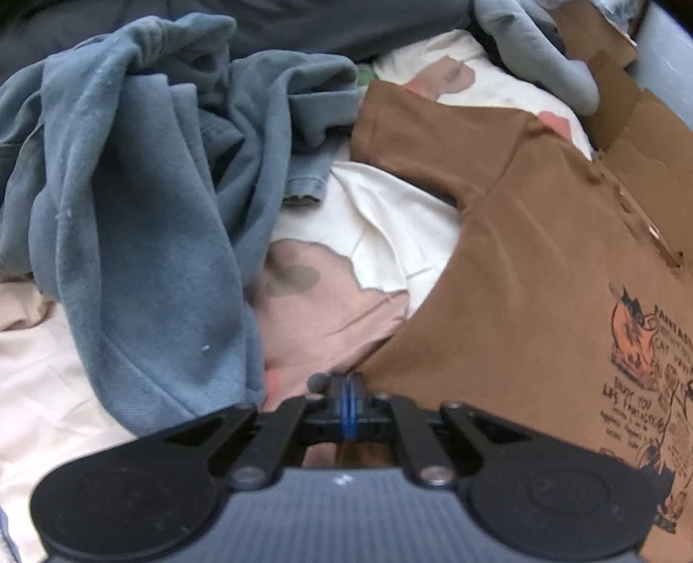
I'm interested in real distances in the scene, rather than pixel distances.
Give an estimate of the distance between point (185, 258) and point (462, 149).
278 mm.

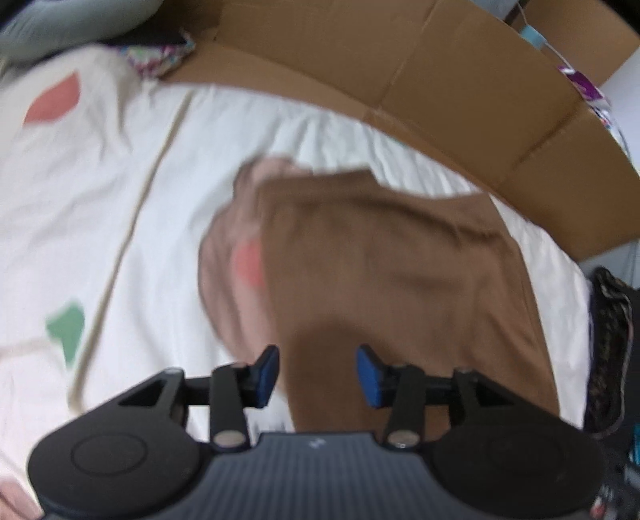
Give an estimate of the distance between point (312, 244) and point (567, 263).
369 mm.

